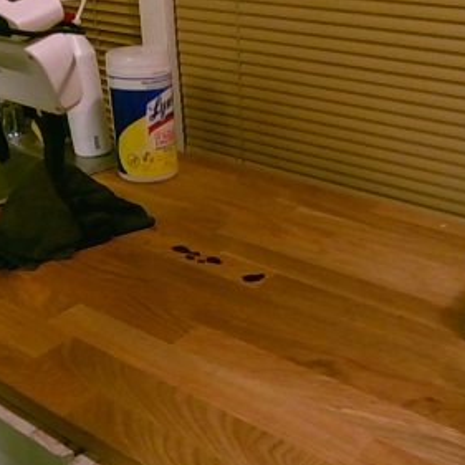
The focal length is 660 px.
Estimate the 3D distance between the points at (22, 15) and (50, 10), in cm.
3.2
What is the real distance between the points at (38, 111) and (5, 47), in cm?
7.4
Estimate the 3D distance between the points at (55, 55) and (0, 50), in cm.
6.5
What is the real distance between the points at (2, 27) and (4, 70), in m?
0.07
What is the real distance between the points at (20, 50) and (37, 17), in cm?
3.7
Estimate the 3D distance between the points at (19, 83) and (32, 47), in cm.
6.2
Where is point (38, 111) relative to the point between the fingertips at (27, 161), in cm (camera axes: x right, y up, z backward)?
4.4, 3.5, 8.4
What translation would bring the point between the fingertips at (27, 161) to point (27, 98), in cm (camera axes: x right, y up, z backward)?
3.7, 4.4, 9.9
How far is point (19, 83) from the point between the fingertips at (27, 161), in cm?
12.6
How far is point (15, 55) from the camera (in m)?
0.66
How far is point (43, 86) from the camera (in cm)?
66.3
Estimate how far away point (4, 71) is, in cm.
68.0
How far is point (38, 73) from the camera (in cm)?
65.3
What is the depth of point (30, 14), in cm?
62.0
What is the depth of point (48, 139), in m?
0.73
